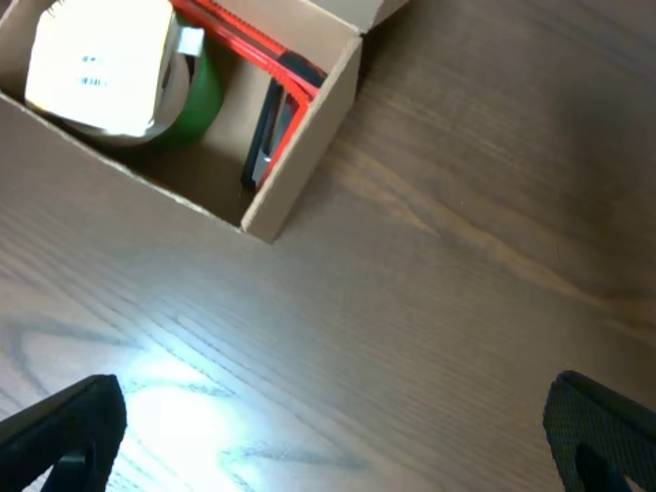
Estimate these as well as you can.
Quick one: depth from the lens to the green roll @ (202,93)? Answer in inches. 12.2 in
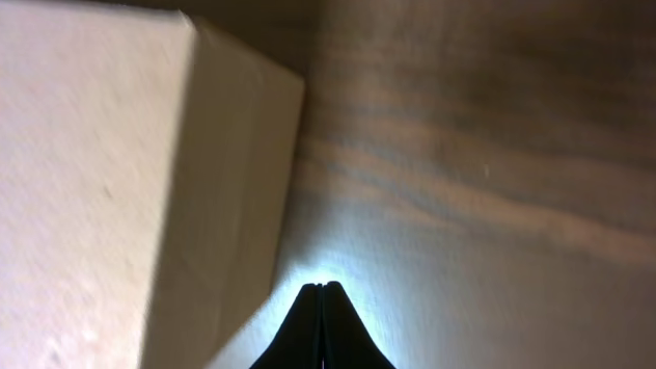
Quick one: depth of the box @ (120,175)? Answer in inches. 3.7 in
